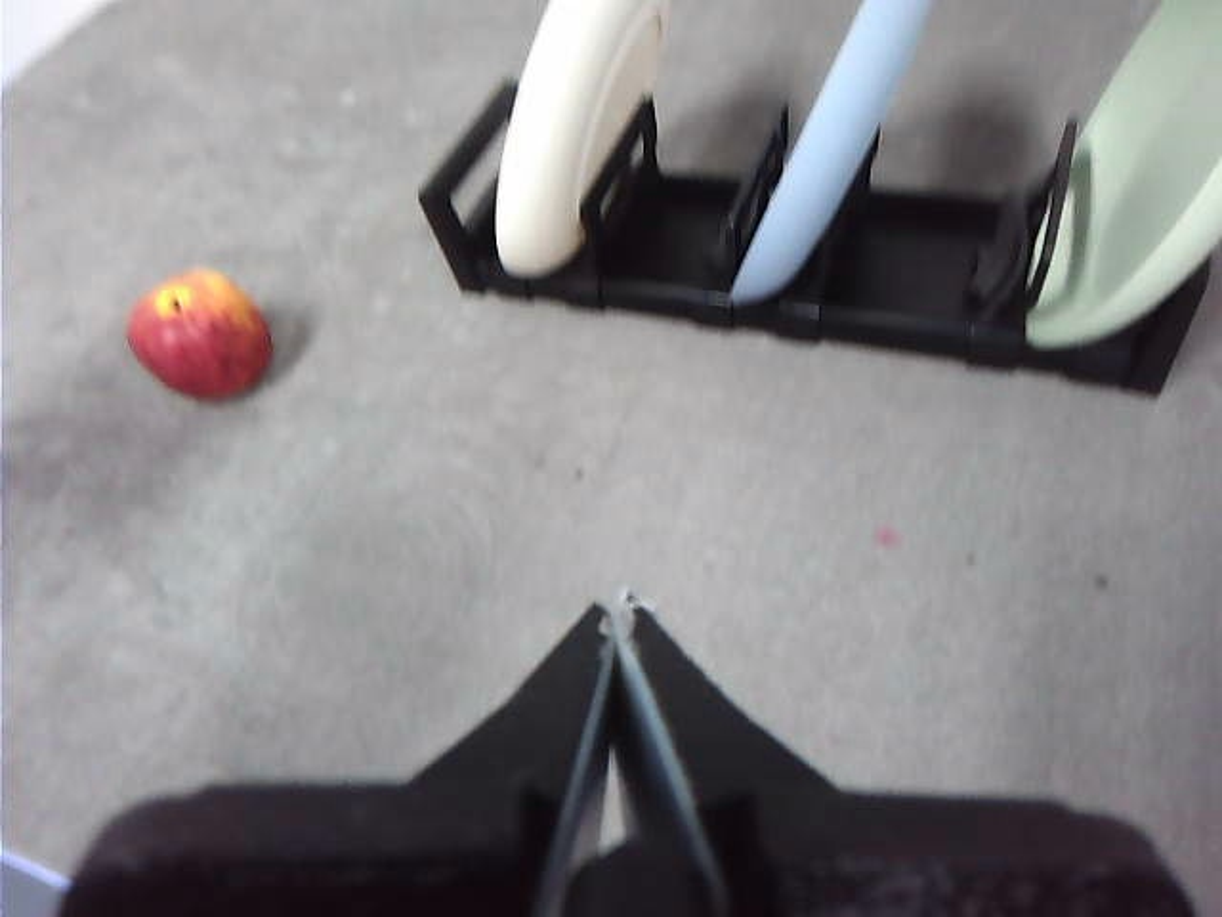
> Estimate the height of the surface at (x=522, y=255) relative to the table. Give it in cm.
6.4 cm
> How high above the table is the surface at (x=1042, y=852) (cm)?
31.6 cm
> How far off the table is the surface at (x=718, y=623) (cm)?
0.0 cm
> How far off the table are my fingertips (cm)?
24.6 cm
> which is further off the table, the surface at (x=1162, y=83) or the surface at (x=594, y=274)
the surface at (x=1162, y=83)
